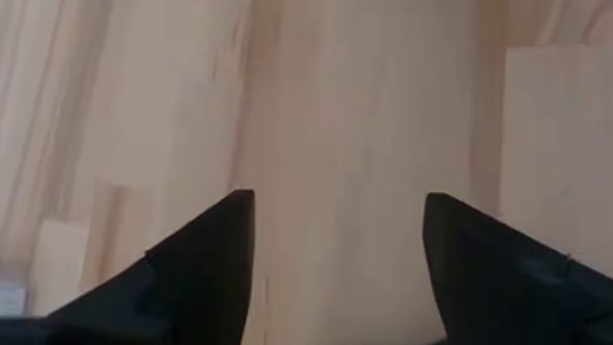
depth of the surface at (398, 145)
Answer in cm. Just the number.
26.0
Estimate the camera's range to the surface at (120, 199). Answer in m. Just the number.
0.318
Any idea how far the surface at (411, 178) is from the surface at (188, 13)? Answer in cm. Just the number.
17.5
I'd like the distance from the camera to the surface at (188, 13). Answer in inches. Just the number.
12.8
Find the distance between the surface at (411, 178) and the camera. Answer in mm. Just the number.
255
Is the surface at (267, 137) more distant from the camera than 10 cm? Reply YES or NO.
YES.
